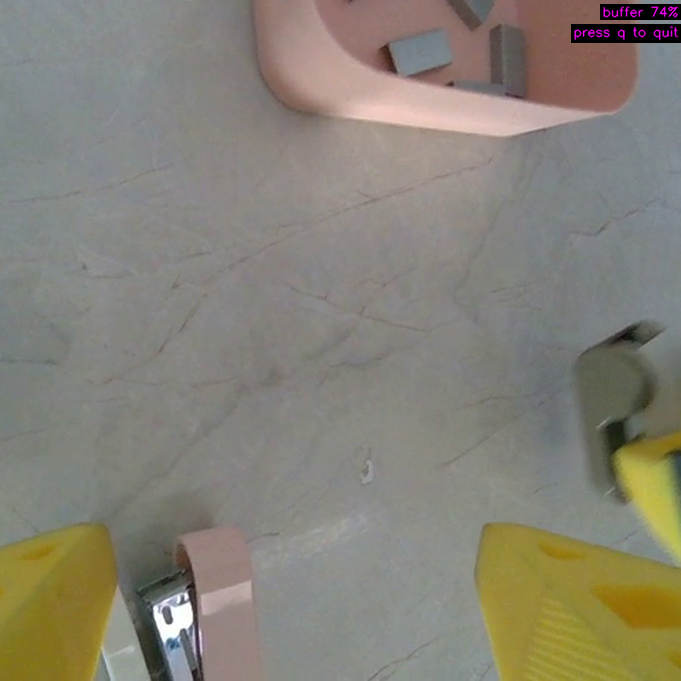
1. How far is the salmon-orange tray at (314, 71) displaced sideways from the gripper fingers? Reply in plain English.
For the salmon-orange tray at (314, 71): 0.6 cm to the right.
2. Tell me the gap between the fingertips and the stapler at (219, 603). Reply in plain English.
Distance is 5.8 cm.
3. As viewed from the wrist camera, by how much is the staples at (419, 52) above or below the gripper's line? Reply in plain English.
Shift 7.8 cm up to line up.
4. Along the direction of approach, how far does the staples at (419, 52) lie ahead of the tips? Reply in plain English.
About 14.6 cm, forward only.
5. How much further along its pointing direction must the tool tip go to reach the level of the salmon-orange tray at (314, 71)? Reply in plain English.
Around 9.8 cm to go.
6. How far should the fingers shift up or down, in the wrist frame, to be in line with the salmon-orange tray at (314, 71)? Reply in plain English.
7.2 cm up in the tool frame.
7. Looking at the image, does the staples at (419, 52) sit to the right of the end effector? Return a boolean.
True
